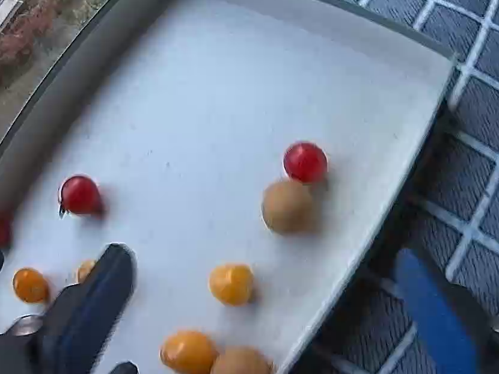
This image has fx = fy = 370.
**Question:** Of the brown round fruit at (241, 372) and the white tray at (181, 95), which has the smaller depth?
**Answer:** The brown round fruit is the nearer one.

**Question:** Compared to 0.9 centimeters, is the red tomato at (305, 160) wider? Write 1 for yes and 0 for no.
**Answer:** 1

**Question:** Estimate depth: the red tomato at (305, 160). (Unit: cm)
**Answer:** I'd say 16.9 centimeters.

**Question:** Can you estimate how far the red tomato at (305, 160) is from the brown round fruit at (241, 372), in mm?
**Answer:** About 99 millimeters.

